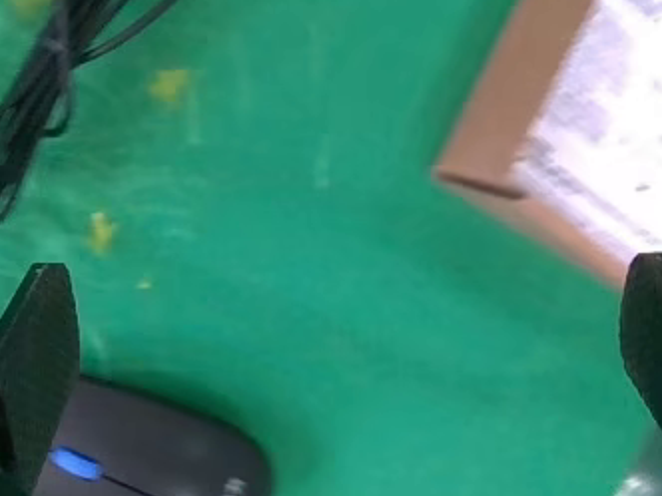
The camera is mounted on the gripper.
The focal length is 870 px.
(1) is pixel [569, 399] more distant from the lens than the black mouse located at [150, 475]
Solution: yes
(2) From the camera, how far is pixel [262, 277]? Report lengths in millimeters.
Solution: roughly 333 mm
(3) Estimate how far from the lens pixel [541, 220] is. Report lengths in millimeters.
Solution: roughly 351 mm
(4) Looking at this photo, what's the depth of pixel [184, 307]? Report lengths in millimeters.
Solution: roughly 319 mm
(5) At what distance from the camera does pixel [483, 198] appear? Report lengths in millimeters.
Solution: roughly 353 mm
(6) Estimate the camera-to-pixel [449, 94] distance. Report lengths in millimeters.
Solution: roughly 357 mm
